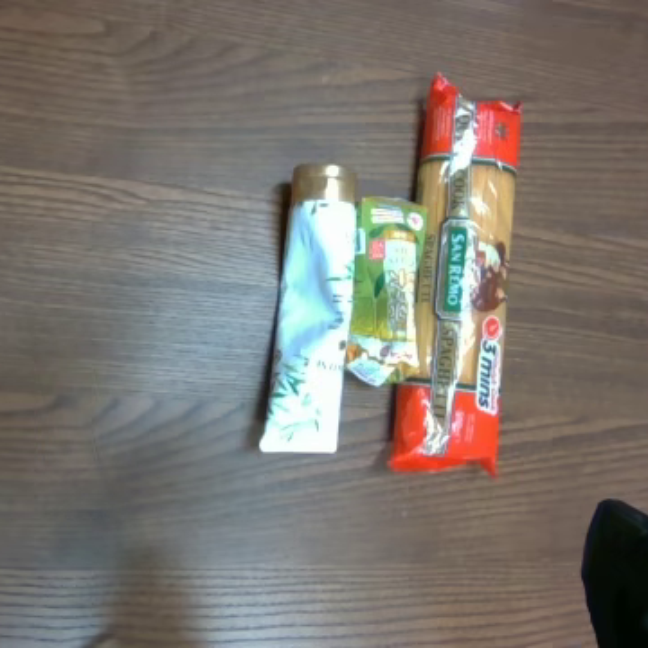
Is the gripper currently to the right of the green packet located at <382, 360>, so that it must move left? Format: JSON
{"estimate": false}

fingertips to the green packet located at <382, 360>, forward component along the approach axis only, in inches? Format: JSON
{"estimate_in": 11.7}

